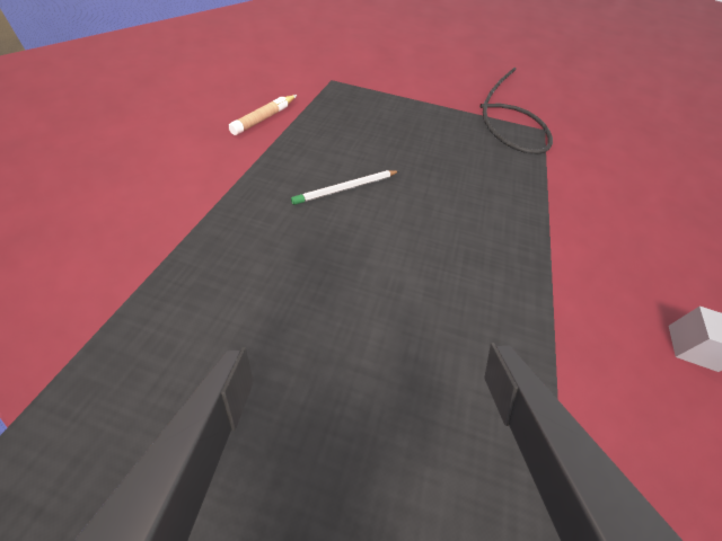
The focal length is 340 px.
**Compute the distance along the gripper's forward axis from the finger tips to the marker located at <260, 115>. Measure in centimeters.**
About 35 centimeters

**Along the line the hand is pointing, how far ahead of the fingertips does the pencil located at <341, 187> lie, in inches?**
About 10 inches

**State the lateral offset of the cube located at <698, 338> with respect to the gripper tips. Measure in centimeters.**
Right 24 centimeters

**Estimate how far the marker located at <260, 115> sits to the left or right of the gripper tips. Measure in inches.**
Left 5 inches

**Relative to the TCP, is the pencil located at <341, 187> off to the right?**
No

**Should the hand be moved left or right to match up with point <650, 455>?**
Right

